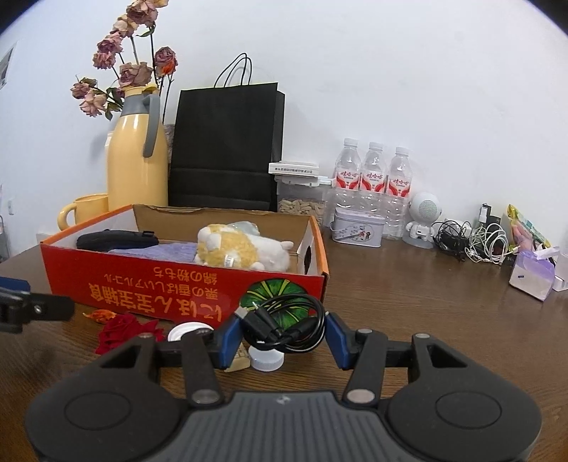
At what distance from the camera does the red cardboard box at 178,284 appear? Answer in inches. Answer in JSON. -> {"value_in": 8.4}
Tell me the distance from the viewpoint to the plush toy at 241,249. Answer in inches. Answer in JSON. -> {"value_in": 9.8}
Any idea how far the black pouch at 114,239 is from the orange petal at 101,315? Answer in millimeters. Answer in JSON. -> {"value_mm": 106}
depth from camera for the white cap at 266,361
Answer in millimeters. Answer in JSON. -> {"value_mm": 196}
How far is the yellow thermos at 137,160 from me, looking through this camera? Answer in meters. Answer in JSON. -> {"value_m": 0.434}
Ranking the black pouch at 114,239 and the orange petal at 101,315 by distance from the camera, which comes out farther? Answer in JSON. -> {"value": "black pouch"}
